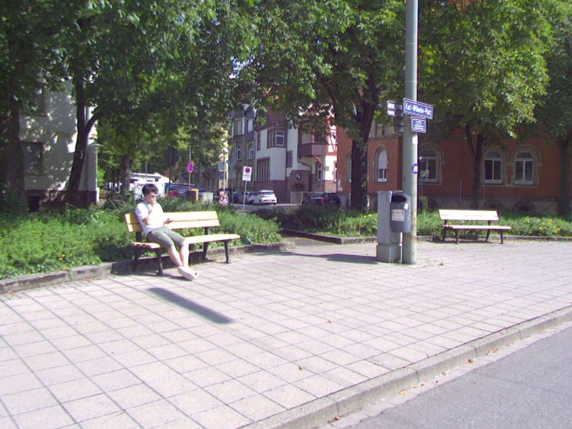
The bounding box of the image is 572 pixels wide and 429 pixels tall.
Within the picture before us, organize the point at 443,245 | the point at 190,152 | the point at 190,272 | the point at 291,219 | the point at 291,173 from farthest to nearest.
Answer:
the point at 291,173 > the point at 190,152 > the point at 291,219 > the point at 443,245 > the point at 190,272

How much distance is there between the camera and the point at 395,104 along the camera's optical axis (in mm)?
9826

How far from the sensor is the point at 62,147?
26.7m

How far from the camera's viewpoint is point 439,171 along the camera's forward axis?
116ft

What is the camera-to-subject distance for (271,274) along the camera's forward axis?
7.77 m

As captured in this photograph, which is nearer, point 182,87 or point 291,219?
point 182,87

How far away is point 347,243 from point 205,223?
15.2ft

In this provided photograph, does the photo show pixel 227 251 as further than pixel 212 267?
Yes

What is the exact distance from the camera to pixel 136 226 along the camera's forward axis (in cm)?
741

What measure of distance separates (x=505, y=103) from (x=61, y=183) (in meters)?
22.0

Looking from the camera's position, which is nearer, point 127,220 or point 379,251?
point 127,220

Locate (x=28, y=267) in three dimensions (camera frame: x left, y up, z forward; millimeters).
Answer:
(3290, -657, 6361)

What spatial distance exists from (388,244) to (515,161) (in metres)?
29.0

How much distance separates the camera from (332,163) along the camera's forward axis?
54355 millimetres

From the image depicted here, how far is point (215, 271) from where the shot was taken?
7.62 metres

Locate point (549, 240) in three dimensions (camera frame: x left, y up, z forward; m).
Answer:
(-7.57, -0.70, 15.07)

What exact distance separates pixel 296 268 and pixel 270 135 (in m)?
53.6

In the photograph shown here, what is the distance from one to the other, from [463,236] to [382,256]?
5438 mm

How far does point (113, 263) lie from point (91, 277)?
55cm

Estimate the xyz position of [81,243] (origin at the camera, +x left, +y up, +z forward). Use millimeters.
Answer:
(2979, -401, 7270)

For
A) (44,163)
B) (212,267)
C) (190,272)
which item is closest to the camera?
(190,272)

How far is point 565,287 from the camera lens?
8.20 meters

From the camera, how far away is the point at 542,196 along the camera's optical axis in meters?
35.0
